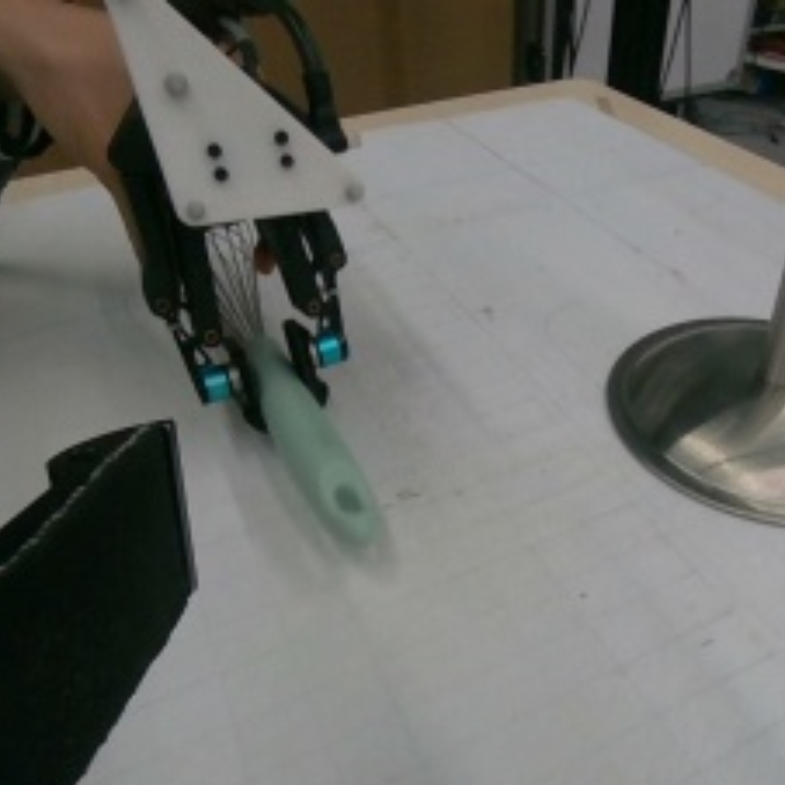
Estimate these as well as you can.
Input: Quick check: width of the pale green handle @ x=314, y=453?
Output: approximately 2.3 cm
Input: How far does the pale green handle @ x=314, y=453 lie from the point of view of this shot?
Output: approximately 29.2 cm
